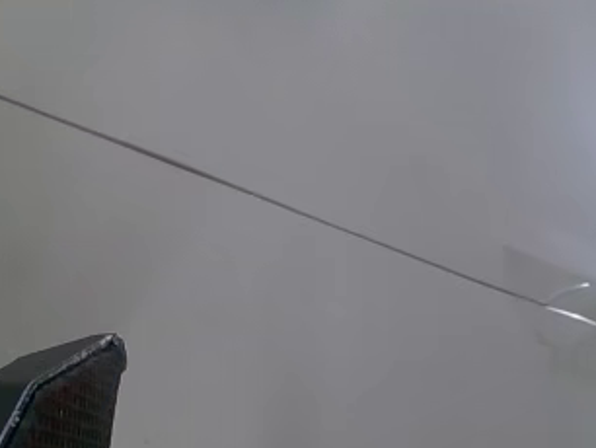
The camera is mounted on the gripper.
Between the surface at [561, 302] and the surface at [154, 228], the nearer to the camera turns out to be the surface at [154, 228].
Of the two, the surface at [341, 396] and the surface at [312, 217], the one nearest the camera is the surface at [341, 396].
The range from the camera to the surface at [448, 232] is 33.7 centimetres.
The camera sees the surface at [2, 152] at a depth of 27.4 centimetres.
